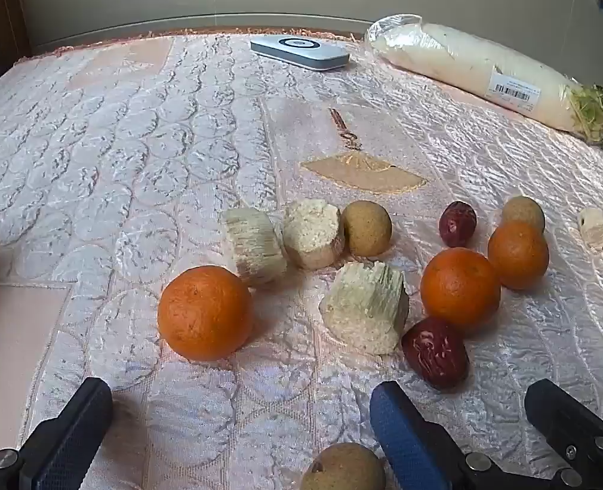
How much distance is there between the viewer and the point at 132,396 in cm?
10.5

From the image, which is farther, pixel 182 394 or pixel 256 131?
pixel 256 131

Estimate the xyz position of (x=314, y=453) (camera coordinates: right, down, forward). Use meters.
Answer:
(0.006, 0.064, 0.102)

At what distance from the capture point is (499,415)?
116 millimetres

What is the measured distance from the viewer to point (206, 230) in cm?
16.3

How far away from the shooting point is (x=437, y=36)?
1.055 ft

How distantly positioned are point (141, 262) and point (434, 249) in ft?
0.448

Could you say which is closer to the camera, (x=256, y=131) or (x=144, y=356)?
(x=144, y=356)

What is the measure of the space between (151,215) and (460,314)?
142mm

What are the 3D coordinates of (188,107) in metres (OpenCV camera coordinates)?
(-0.079, -0.104, 0.250)

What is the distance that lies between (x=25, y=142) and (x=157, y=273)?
18.8cm

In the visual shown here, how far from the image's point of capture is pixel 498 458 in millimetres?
104

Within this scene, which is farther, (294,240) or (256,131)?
(256,131)

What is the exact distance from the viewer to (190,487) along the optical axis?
88 millimetres

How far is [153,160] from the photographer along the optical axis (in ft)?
0.659

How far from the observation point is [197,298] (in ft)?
0.354

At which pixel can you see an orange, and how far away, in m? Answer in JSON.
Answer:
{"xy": [204, 313], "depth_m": 0.106}

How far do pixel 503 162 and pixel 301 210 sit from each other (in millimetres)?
201
